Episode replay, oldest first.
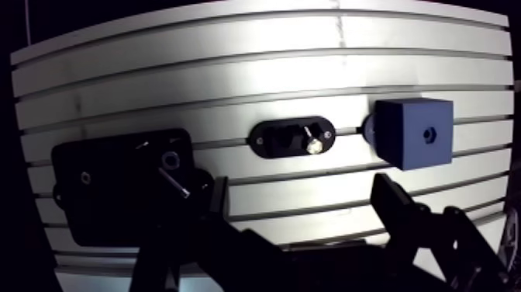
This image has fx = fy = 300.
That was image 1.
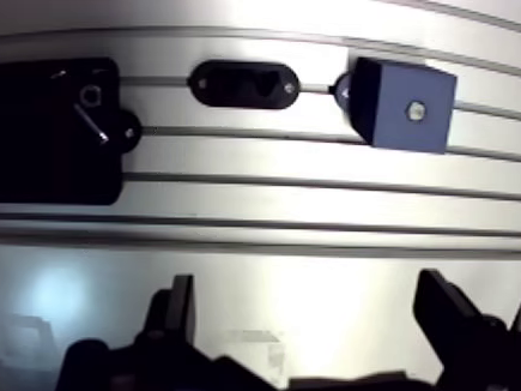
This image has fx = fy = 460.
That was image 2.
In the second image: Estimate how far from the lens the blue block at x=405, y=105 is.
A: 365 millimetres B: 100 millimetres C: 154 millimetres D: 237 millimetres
A
